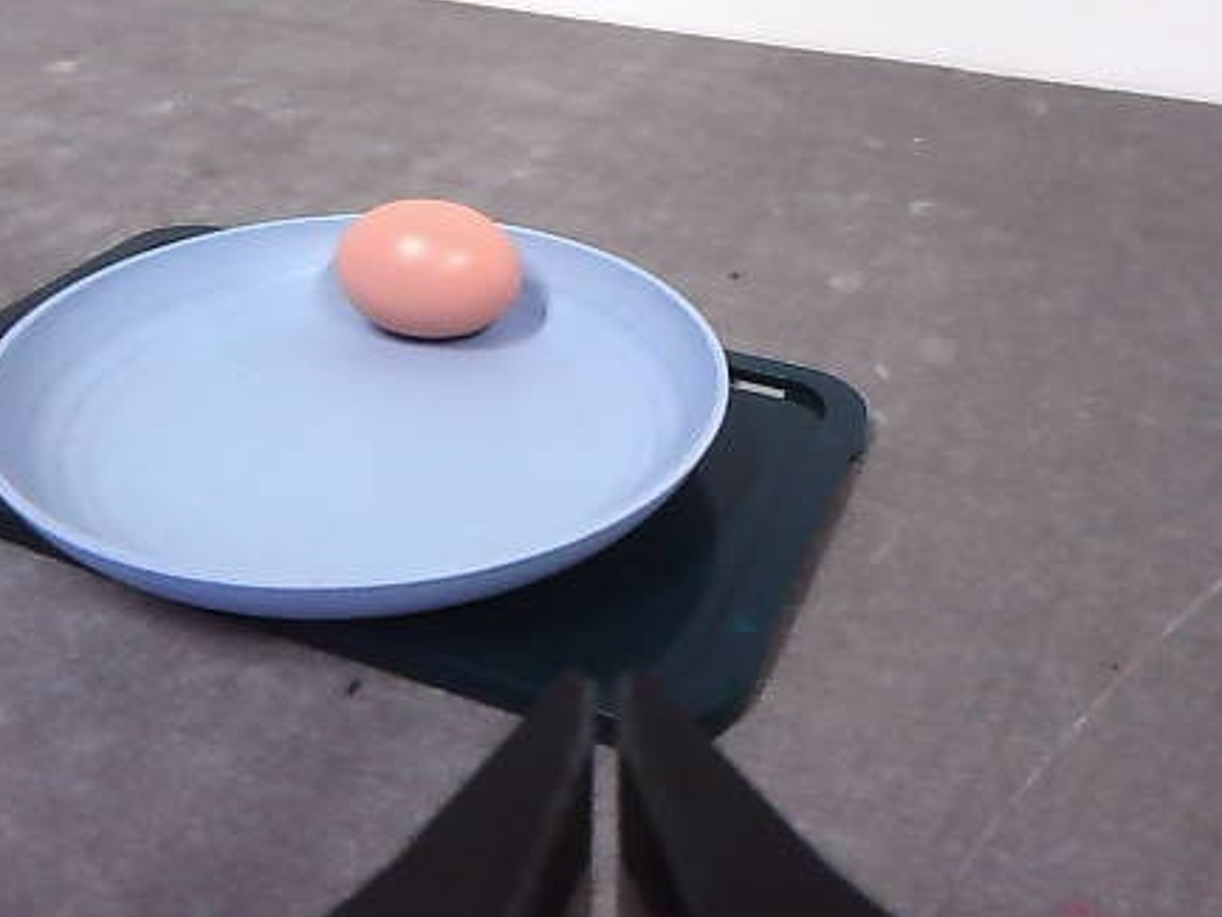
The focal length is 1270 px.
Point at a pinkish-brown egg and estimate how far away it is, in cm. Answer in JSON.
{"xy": [430, 269], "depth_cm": 38.4}
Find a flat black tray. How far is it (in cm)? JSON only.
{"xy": [760, 495], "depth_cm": 35.2}
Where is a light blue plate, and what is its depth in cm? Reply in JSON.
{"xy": [241, 464], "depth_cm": 34.8}
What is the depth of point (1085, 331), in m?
0.450
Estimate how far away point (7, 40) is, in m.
0.672
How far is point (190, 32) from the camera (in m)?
0.700
